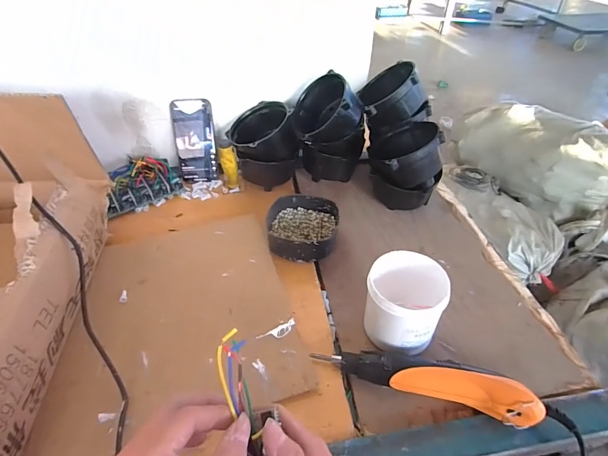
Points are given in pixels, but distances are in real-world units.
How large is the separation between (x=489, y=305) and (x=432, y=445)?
0.771 ft

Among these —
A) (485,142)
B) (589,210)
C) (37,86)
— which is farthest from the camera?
(485,142)

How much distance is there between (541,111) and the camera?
5.286 feet

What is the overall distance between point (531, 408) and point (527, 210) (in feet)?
3.894

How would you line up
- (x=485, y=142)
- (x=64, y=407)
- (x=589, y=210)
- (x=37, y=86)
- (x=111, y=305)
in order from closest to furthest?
(x=64, y=407) → (x=111, y=305) → (x=37, y=86) → (x=589, y=210) → (x=485, y=142)

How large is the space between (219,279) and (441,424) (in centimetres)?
35.0

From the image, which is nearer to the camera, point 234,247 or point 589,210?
point 234,247

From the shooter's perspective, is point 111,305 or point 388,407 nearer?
point 388,407

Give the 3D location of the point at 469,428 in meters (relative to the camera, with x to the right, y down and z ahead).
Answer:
(0.187, 0.225, 0.407)

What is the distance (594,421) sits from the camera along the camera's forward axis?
1.346 ft

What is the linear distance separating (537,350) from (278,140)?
0.529 metres

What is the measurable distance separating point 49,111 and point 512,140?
1.659 meters

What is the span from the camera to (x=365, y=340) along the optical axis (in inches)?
19.32

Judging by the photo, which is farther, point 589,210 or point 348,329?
point 589,210

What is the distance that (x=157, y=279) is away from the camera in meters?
0.560

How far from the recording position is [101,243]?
1.934ft

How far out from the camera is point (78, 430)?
40.3cm

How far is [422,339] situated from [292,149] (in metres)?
0.442

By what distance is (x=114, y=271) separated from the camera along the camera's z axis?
56.8cm

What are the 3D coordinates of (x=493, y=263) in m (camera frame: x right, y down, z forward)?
(0.313, 0.059, 0.596)

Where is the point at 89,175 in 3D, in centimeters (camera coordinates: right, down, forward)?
(-36.3, -8.9, 61.4)

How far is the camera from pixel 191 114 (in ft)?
2.376

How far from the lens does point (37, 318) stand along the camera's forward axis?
40.2cm
